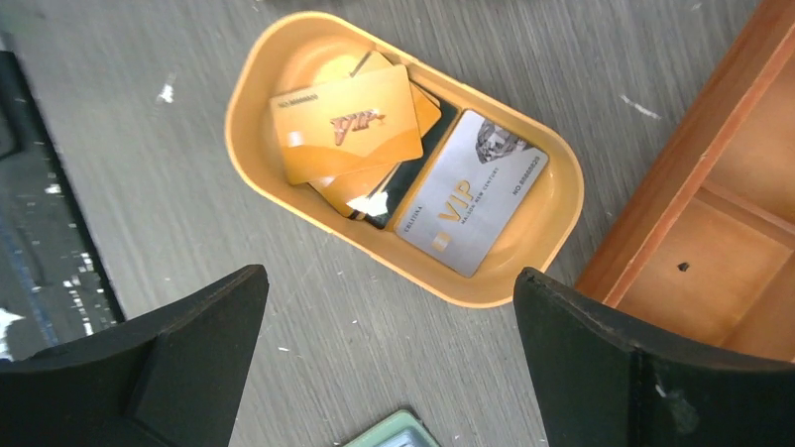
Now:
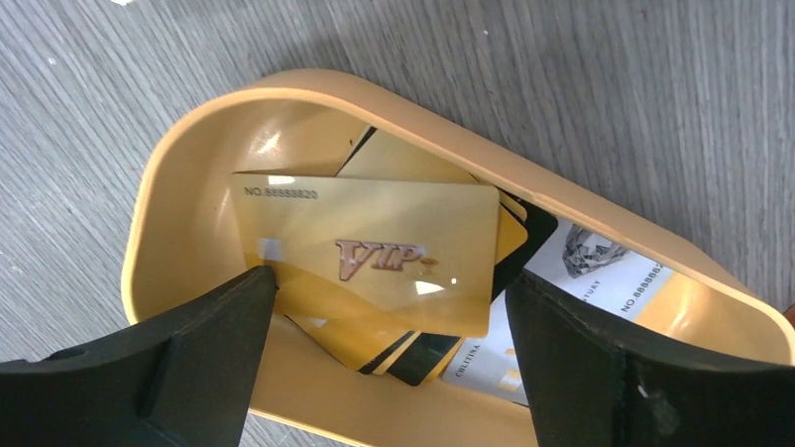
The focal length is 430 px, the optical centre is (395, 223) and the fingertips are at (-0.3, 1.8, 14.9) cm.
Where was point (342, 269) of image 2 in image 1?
[336, 137]
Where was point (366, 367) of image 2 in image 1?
[352, 214]
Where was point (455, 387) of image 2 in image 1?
[404, 239]
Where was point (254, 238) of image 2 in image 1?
[285, 134]
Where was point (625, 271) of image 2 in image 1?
[514, 162]
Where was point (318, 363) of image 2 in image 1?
[325, 208]
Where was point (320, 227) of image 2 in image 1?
[321, 115]
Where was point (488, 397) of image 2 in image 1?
[424, 253]
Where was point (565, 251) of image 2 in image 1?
[477, 143]
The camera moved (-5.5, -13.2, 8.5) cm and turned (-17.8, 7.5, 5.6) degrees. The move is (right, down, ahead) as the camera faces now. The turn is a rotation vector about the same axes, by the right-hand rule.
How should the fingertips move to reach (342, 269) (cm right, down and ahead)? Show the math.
In image 1: (336, 137)
Lens distortion: small
Corrected for the turn = (336, 137) rotated by (17.8, -7.5, -5.6) degrees = (249, -11)
Shift in y = -11 - 269 = -280 px
Pixels from centre = -11 - 223 = -234 px
Depth = (focal length × move down - pixels from centre × move ahead) / shift = (430 × (-13.2) - (-234) × 8.5) / (-280) = (-5676 - (-1989)) / (-280) = -3687 / (-280) = 13.2 cm
Right of the camera = (x - centre x) × depth / focal length = (342 - 395) × 13.2 / 430 = -1.6 cm
Down from the camera = (y - centre y) × depth / focal length = (269 - 223) × 13.2 / 430 = 1.4 cm
From the fingertips = (right, down, depth) - fingertips = (-1.6, 1.4, 13.2) - (-0.3, 1.8, 14.9) = (-1.3, -0.4, -1.7) cm
Between the fingers? maybe
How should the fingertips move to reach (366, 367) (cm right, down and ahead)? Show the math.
In image 1: (352, 214)
Lens distortion: small
Corrected for the turn = (352, 214) rotated by (17.8, -7.5, -5.6) degrees = (282, 81)
Shift in y = 81 - 367 = -286 px
Pixels from centre = 81 - 223 = -142 px
Depth = (focal length × move down - pixels from centre × move ahead) / shift = (430 × (-13.2) - (-142) × 8.5) / (-286) = (-5676 - (-1207)) / (-286) = -4469 / (-286) = 15.6 cm
Right of the camera = (x - centre x) × depth / focal length = (366 - 395) × 15.6 / 430 = -1.1 cm
Down from the camera = (y - centre y) × depth / focal length = (367 - 223) × 15.6 / 430 = 5.2 cm
From the fingertips = (right, down, depth) - fingertips = (-1.1, 5.2, 15.6) - (-0.3, 1.8, 14.9) = (-0.8, 3.4, 0.7) cm
Between the fingers? no
